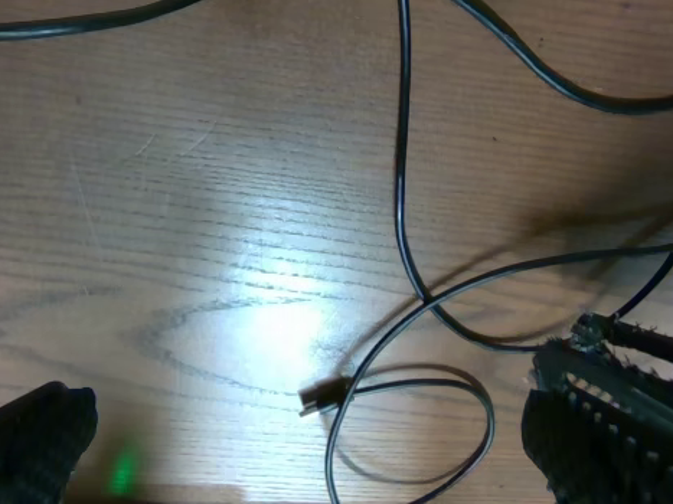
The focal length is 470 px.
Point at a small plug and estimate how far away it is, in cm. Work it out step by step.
Position in the image: (323, 396)
Edge pixels: (301, 402), (346, 391)
Size in pixels = √((346 − 301)² + (402 − 391)²) = 46 px
Actual size ≈ 3.0 cm
Depth = focal length × actual size ÷ size in pixels = 470 × 3.0 ÷ 46 = 30.7 cm
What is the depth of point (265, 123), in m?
0.216
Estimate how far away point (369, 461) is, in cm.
33.2
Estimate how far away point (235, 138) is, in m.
0.219
